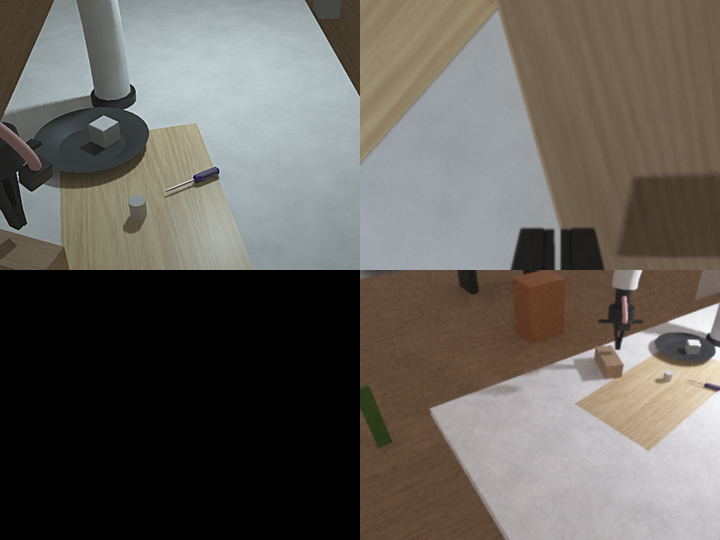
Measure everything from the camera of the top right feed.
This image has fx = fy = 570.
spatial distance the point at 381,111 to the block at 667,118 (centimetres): 10
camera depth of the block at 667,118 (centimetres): 13
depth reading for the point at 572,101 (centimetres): 13
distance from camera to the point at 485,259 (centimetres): 20
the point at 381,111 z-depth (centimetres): 18
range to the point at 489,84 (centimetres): 18
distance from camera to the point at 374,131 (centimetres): 18
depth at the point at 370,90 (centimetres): 18
